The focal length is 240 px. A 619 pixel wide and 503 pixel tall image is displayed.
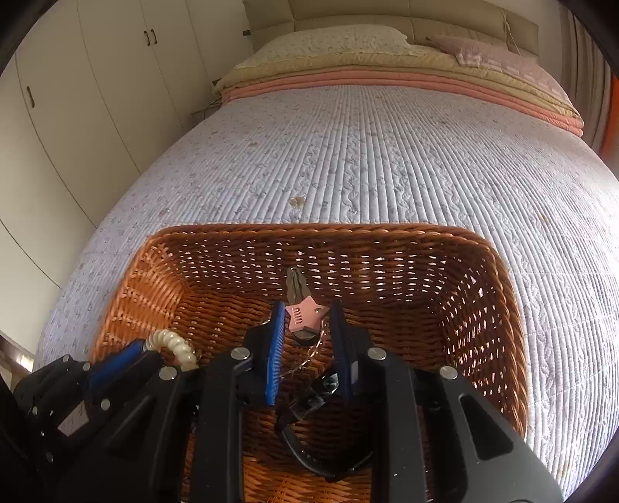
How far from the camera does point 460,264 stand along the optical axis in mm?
137

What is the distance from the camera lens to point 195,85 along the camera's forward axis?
1.279 metres

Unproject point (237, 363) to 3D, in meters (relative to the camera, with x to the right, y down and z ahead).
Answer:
(-0.024, 0.038, 0.071)

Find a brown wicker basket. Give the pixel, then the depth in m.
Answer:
[483, 294], 0.118 m

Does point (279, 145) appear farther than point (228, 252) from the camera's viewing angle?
Yes

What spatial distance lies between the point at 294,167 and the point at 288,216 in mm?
112

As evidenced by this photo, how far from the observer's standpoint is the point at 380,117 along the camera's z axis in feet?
1.465

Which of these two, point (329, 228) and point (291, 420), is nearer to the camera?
point (291, 420)

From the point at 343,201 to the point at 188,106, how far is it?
1640mm

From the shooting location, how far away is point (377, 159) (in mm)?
325

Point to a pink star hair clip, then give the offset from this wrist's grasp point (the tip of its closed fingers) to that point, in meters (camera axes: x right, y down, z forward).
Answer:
(304, 315), offset (-0.003, -0.005, -0.013)

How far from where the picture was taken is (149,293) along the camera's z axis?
17.6 cm

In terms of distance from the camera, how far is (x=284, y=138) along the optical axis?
0.422 metres

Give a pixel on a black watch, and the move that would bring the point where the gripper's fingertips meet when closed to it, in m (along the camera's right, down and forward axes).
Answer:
(310,402), offset (0.000, 0.032, -0.036)

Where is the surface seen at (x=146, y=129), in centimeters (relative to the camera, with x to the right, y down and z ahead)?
(-93.7, -70.8, 101.5)

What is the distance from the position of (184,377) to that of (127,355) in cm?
8.0

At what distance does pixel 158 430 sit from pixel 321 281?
14.5 centimetres

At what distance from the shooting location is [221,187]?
0.337m

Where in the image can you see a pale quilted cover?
(387, 163)

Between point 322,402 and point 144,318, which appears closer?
point 322,402

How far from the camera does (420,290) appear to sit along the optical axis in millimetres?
161
